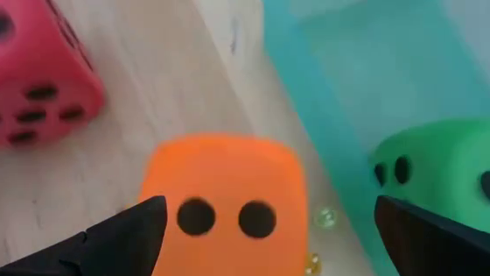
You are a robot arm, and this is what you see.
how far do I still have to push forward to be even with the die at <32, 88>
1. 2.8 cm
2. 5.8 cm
2
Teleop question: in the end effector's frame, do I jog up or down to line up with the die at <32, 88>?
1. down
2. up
2
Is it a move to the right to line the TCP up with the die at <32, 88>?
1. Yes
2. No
2
